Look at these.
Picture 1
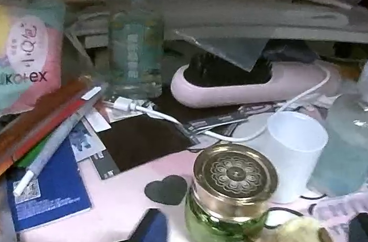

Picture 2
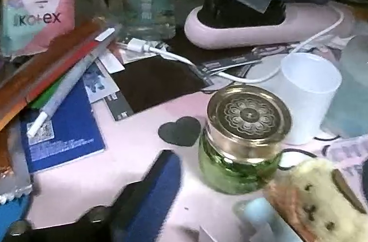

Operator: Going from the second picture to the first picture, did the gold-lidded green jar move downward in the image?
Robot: yes
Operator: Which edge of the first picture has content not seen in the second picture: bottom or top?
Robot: top
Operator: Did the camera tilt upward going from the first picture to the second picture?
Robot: no
